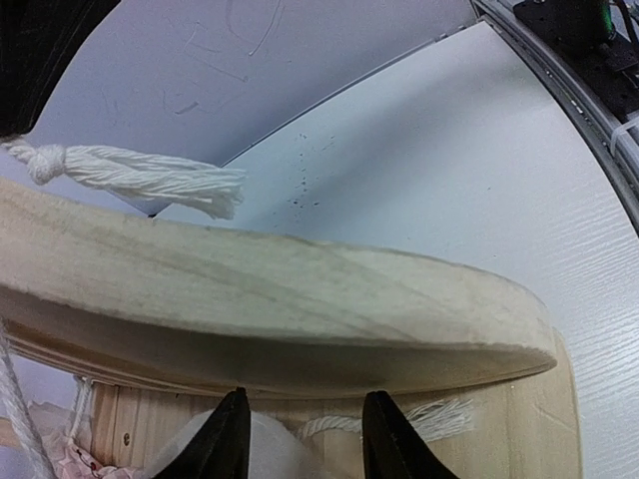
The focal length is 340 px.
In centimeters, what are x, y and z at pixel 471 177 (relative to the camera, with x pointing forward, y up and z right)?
(26.5, 4.8, 13.8)

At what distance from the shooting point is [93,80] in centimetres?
43.2

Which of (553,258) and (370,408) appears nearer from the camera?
(370,408)

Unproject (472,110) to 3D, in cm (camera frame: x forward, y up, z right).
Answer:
(29.2, 12.0, 15.9)

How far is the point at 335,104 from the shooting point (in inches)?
17.12

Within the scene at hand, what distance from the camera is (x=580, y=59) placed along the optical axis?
0.697 feet

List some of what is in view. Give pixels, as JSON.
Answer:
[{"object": "tassel", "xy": [151, 180]}, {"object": "string", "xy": [333, 423]}]

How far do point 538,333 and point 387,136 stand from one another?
0.312m

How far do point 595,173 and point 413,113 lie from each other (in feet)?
0.652

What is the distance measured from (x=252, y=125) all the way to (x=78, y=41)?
474 mm

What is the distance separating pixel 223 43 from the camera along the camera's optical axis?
41.0cm

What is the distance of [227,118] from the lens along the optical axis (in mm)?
517

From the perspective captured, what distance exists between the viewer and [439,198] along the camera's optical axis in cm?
27.7

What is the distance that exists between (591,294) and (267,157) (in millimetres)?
427

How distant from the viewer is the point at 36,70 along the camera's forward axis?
0.063 meters

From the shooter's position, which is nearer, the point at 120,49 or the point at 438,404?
the point at 438,404

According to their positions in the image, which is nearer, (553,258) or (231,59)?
(553,258)

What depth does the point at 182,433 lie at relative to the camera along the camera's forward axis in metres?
0.203
